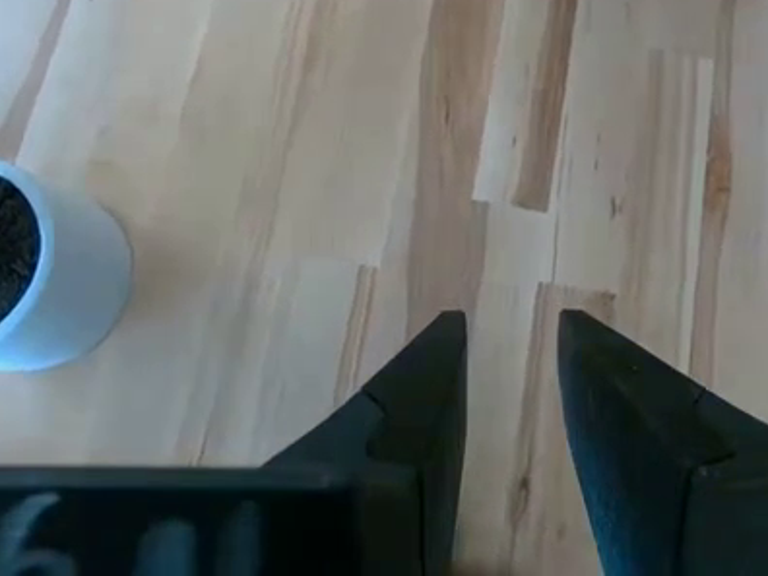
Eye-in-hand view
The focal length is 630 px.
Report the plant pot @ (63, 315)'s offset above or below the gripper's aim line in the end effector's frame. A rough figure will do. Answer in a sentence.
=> The TCP, moving up or down in the tool frame to center on the plant pot @ (63, 315), needs to go 3 inches down.
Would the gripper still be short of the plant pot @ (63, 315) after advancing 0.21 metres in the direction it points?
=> No
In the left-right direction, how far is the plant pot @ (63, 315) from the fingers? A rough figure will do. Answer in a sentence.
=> Taken left-right from the claw, the plant pot @ (63, 315) is located 8 inches to the left.
